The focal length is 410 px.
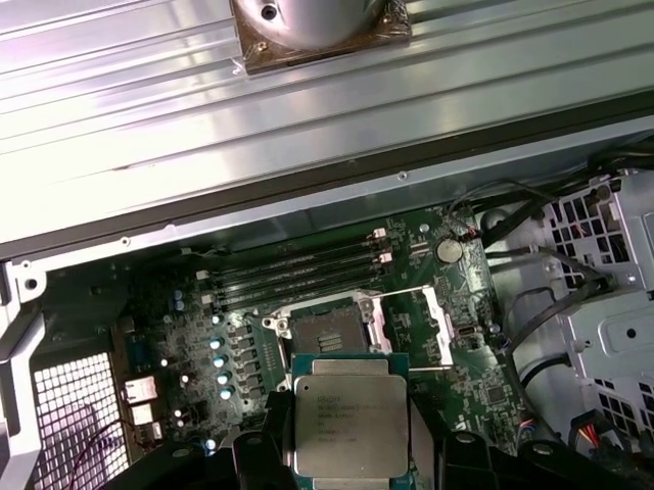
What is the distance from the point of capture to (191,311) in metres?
0.339

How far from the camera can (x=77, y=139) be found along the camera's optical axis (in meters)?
0.378

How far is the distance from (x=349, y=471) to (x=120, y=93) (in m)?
0.388

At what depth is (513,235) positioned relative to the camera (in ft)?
1.170

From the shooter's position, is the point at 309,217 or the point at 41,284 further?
the point at 309,217

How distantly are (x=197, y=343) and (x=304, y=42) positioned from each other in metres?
0.282

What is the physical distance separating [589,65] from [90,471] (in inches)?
20.10

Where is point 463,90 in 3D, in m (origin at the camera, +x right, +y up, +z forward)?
(0.126, 0.149, 0.372)

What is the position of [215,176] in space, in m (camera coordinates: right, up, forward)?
(-0.104, 0.069, 0.374)

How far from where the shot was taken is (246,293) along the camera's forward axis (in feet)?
1.109

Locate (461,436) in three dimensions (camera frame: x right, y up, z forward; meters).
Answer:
(0.037, -0.052, 0.111)

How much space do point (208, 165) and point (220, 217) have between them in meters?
0.201

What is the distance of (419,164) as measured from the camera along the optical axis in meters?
0.194

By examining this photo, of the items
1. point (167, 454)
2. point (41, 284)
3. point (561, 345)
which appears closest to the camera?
point (167, 454)

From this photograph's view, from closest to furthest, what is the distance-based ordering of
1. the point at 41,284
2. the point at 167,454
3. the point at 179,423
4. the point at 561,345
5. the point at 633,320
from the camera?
1. the point at 167,454
2. the point at 41,284
3. the point at 633,320
4. the point at 179,423
5. the point at 561,345

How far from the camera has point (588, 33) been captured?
1.214 feet

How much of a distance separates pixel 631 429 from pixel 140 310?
396 mm

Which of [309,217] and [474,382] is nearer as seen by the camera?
[309,217]

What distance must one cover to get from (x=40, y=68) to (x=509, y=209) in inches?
18.08

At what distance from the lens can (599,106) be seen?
19.6 centimetres

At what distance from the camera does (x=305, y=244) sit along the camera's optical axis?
34.1 centimetres

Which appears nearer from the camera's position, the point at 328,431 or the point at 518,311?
the point at 328,431

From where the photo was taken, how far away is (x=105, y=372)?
0.961ft
